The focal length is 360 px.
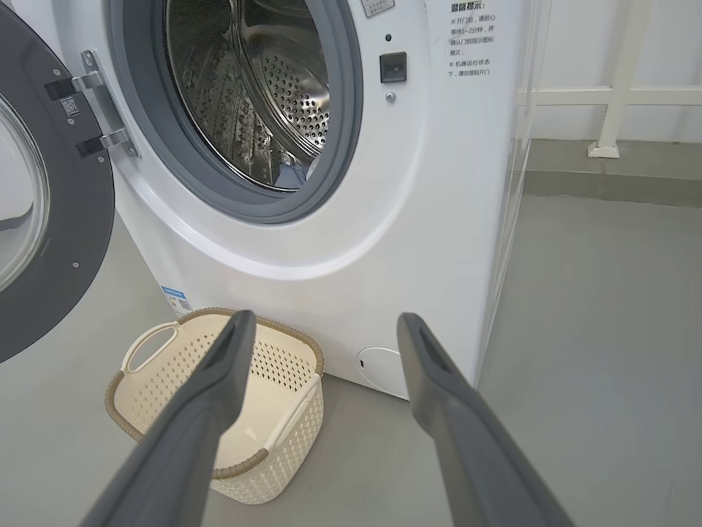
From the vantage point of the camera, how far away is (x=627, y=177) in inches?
33.75

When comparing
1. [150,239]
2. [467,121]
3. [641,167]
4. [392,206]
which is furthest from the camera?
[641,167]

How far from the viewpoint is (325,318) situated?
482 millimetres

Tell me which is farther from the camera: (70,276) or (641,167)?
(641,167)

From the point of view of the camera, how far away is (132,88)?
0.406 m

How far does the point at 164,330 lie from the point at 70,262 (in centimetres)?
17.9

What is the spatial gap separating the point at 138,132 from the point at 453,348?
48.2 cm

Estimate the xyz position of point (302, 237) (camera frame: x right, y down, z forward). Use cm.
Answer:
(-6.0, -3.2, 43.9)

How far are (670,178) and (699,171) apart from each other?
7.1 cm

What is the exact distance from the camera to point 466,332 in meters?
0.391

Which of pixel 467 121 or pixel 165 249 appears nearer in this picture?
pixel 467 121

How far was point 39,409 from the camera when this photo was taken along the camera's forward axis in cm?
58.5

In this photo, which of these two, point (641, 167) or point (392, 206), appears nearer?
point (392, 206)

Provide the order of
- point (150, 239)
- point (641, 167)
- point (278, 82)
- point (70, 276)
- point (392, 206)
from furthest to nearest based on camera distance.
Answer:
point (641, 167) > point (278, 82) > point (150, 239) > point (70, 276) > point (392, 206)

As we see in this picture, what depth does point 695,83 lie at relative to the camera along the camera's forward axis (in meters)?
0.822

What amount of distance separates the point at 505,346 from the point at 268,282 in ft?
1.285

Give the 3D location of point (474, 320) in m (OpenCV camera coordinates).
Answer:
(0.125, 0.059, 0.378)

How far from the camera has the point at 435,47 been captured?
251 mm

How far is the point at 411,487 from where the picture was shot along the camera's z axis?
0.436 m

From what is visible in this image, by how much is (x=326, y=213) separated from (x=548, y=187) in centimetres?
74.0

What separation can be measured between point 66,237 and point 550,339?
729 millimetres

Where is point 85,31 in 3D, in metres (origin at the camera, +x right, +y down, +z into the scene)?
(-0.313, -0.275, 0.381)

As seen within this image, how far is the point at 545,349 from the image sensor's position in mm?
590
